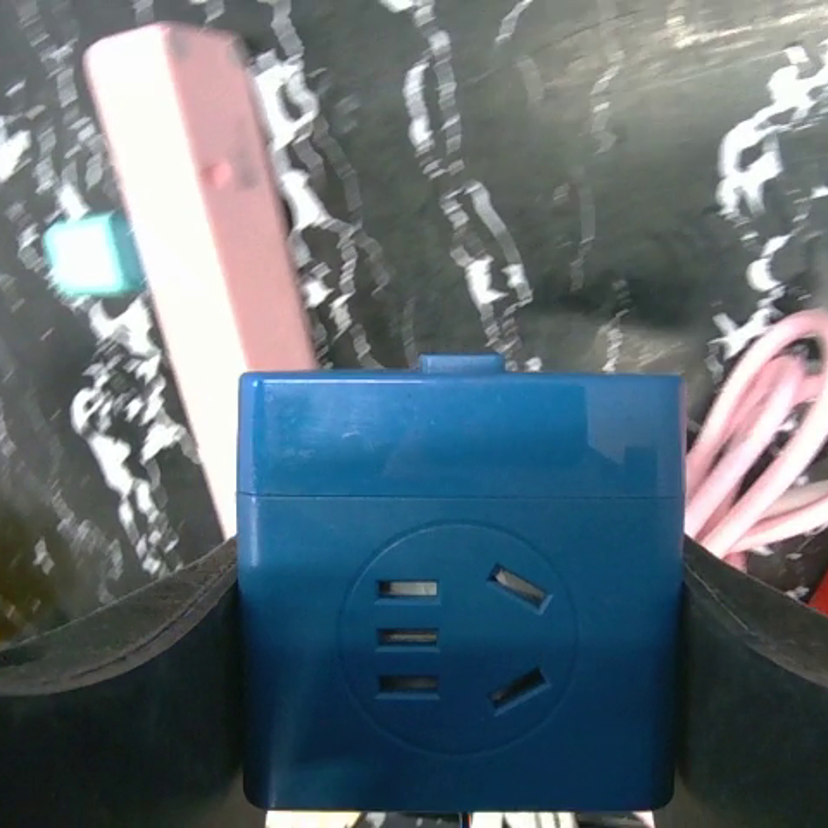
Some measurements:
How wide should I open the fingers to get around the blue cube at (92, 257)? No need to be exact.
Around 3 centimeters across.
